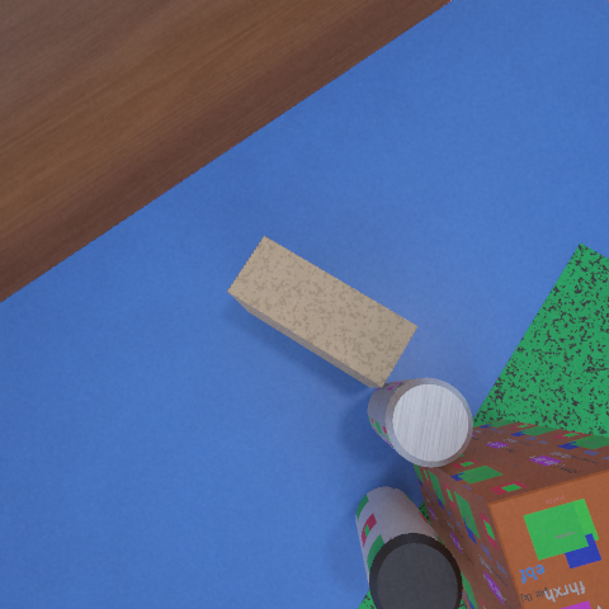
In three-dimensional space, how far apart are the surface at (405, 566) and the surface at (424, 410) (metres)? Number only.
0.087
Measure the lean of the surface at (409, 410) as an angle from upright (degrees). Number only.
90
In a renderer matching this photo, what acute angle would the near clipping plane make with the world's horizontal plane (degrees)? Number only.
11
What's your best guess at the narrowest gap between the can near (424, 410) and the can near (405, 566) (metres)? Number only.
0.037
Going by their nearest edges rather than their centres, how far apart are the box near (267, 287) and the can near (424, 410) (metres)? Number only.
0.005
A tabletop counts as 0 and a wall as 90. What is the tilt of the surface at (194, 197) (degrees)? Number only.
0
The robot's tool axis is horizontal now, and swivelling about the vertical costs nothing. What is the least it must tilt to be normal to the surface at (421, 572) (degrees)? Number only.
90
